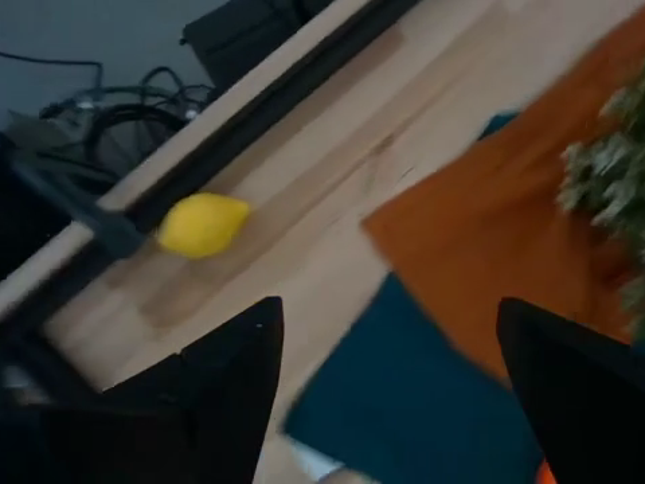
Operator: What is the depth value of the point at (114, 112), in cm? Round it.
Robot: 110 cm
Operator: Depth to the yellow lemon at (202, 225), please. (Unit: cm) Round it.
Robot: 30 cm
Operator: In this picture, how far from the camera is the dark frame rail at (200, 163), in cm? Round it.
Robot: 32 cm
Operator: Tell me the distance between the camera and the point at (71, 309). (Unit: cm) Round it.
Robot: 33 cm
